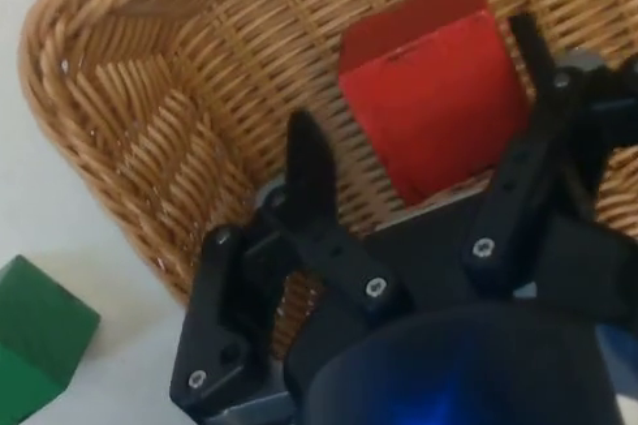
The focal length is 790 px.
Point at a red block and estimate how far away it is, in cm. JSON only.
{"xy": [432, 85], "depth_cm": 23.8}
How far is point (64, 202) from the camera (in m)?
0.349
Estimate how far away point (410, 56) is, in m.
0.235
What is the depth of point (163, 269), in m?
0.282
